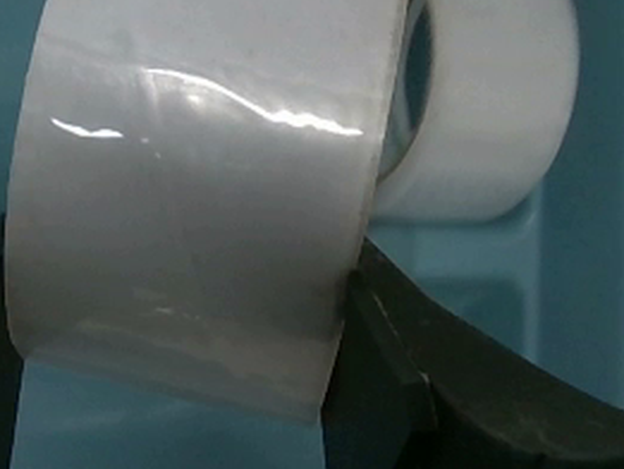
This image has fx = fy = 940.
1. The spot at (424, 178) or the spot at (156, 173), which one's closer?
the spot at (156, 173)
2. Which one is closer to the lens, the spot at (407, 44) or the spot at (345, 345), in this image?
The spot at (345, 345) sits closer.
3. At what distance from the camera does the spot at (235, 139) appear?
Estimated at 12 centimetres.
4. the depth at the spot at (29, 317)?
The depth is 13 centimetres.
